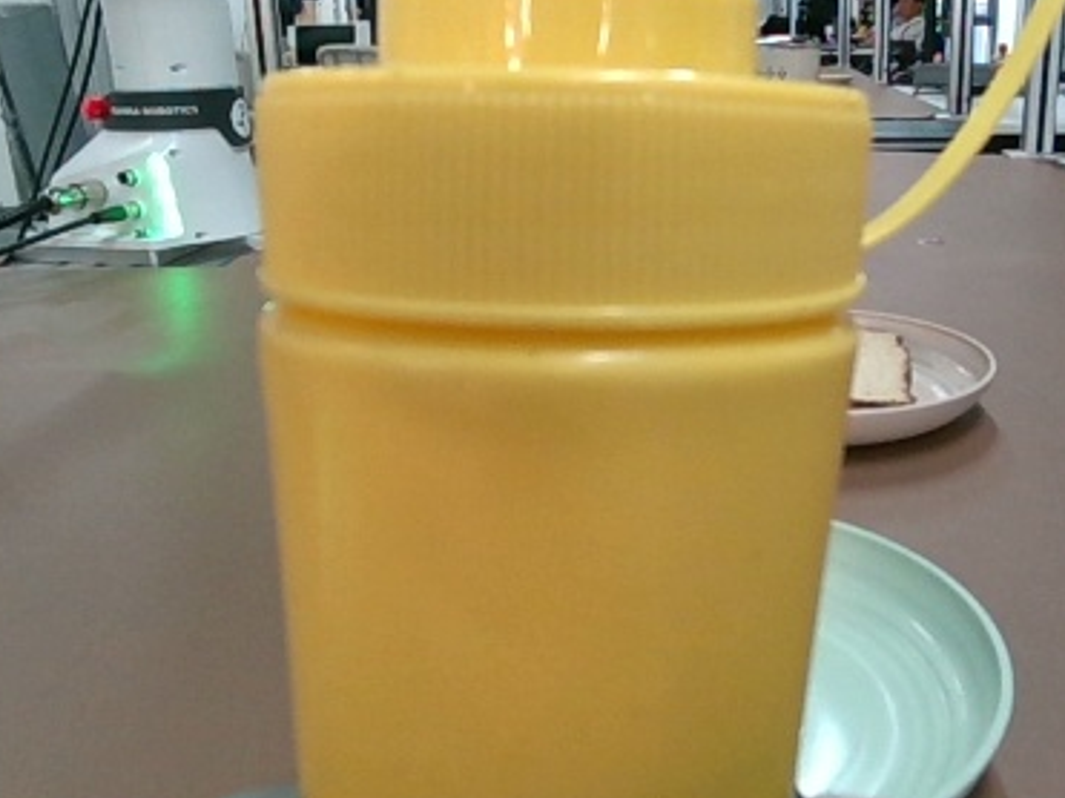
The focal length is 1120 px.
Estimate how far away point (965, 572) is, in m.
0.421
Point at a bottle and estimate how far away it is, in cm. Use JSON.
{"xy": [564, 423], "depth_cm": 7.8}
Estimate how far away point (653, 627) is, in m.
0.085
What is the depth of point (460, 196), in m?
0.075
